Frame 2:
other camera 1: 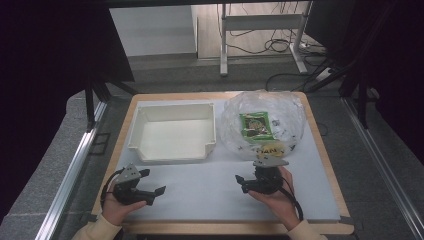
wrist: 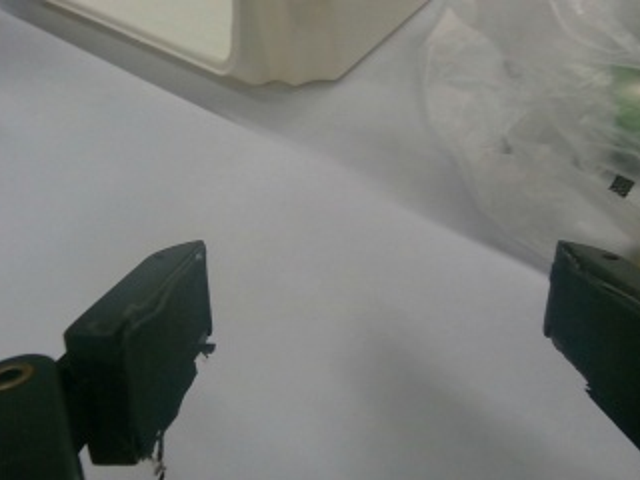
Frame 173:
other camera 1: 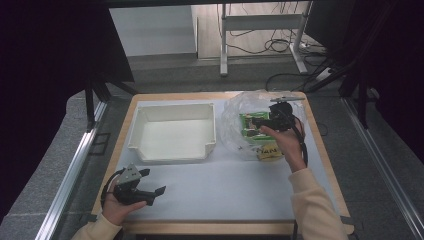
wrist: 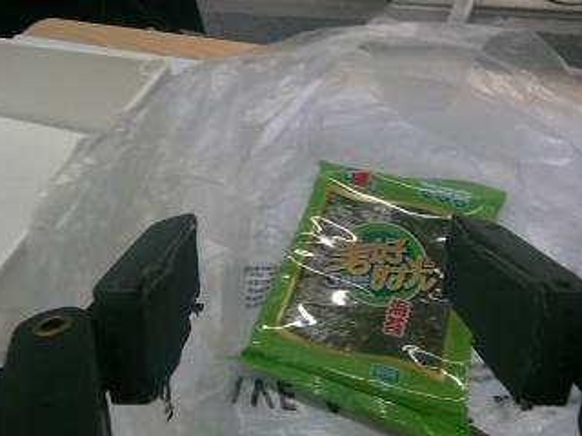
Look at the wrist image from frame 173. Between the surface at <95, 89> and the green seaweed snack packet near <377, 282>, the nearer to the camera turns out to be the green seaweed snack packet near <377, 282>.
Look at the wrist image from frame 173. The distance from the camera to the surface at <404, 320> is 200 millimeters.
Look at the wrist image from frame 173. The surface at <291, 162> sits 284 millimeters from the camera.
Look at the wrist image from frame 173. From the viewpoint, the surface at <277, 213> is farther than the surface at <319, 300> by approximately 55 millimeters.
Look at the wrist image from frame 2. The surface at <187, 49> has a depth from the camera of 217 millimeters.
